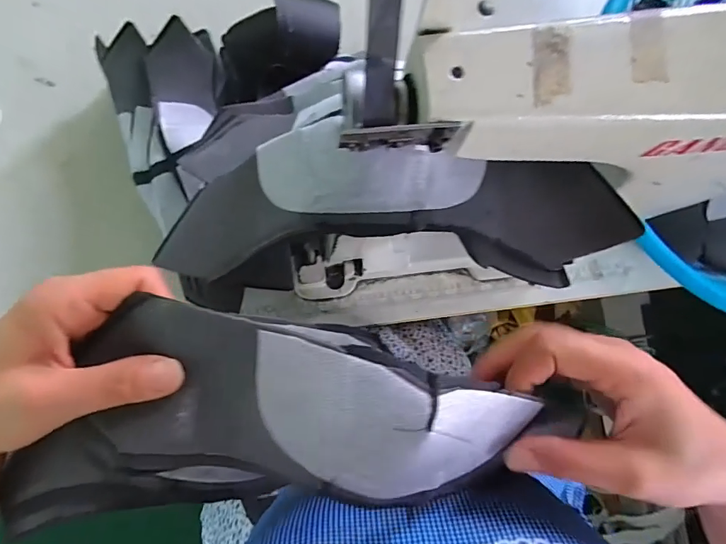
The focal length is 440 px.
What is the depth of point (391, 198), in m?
0.247
